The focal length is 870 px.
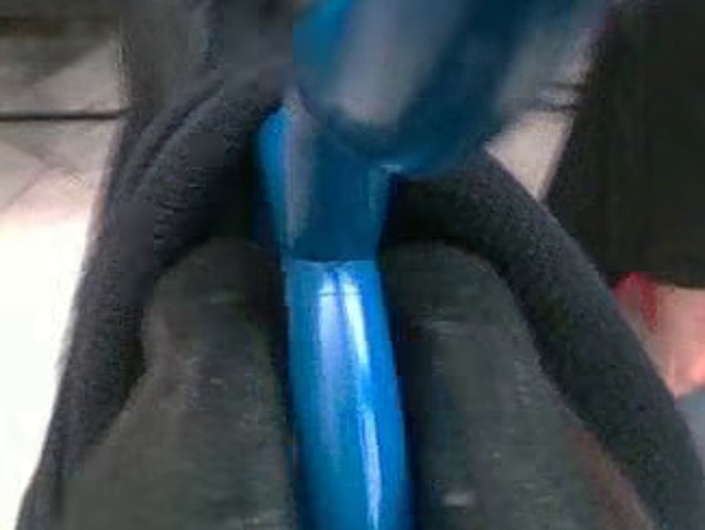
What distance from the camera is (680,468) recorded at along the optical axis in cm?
10.1

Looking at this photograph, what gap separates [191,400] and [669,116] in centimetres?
70.1

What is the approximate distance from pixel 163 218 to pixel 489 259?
0.114 ft

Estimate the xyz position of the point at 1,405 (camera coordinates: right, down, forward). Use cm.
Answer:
(-37.7, 15.1, 90.1)

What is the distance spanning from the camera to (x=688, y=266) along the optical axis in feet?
2.535

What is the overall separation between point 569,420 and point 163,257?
0.045 metres

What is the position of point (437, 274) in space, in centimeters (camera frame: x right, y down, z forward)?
(0.8, 0.1, 8.5)

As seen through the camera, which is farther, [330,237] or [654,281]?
[654,281]

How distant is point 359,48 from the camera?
0.064 meters

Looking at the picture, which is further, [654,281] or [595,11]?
[654,281]

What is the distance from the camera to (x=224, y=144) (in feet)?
0.302

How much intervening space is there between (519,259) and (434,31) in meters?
0.041

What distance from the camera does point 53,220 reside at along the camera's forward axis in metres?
1.068

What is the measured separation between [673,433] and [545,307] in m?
0.022

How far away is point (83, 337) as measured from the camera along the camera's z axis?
3.76 inches

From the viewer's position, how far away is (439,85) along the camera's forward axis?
6.4 centimetres

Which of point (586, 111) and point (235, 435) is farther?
point (586, 111)

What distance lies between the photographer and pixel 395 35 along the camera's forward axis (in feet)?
0.199

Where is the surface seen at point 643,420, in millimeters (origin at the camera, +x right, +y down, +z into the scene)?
(31, 17, 99)

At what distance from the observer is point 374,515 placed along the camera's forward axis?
0.064 meters
